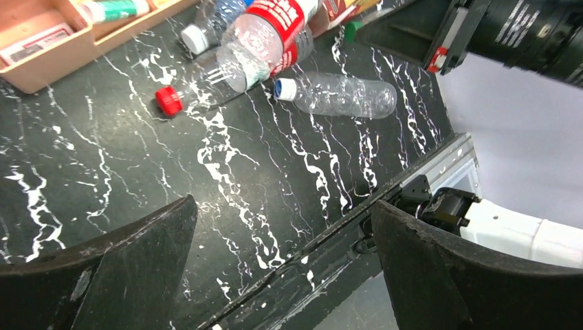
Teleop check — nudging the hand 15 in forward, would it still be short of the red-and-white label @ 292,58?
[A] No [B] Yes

A

